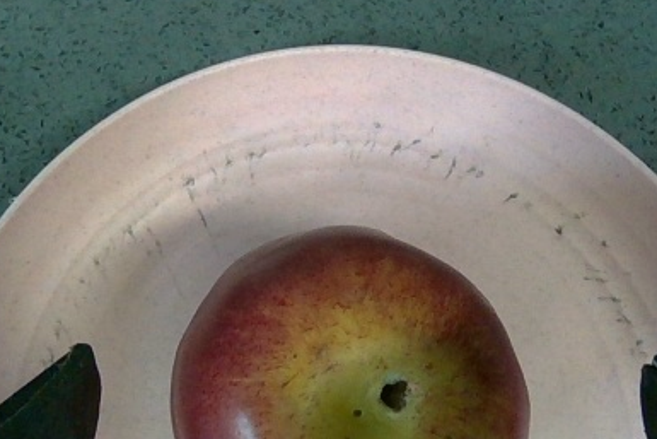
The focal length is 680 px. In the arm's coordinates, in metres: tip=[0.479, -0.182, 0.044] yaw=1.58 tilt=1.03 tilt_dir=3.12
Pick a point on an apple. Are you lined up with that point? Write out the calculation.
Apple: pixel (352, 400)
Going straight down, the gripper lands at: (342, 414)
Gap right in the picture ≈ 0.002 m
Gap up in the picture ≈ 0.003 m
Picture right, in the arm's axes = (cos(yaw), sin(yaw)) = (cos(1.58), sin(1.58)) = (-0.009, 1.000)
Picture up, in the arm's axes = (-sin(yaw), cos(yaw)) = (-1.000, -0.009)
Move = gap right × picture right + gap up × picture up = 0.002 × (-0.009, 1.000) + 0.003 × (-1.000, -0.009) = (-0.003, 0.002) m
New position = tip + move = (0.479, -0.182) + (-0.003, 0.002) = (0.476, -0.180) m
Length of the move = √((-0.003)² + 0.002²) = 0.004 m
Lined up (within 0.02 m)? 0.004 < 0.02, so yes
